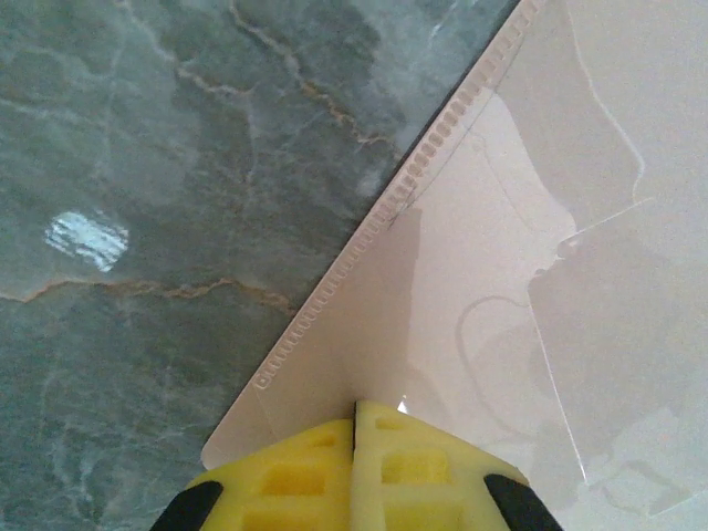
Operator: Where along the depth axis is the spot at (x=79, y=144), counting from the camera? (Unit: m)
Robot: That's 0.066 meters.
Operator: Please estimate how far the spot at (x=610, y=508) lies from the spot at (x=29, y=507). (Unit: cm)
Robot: It's about 14.5 centimeters.
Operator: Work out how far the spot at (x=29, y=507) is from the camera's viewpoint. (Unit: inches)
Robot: The depth is 3.5 inches.
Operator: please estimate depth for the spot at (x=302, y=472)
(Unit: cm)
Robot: I'd estimate 6.8 centimeters.
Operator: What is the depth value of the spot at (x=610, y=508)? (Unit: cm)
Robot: Close to 12.2 centimeters.
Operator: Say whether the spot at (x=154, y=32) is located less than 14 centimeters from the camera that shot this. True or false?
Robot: True.
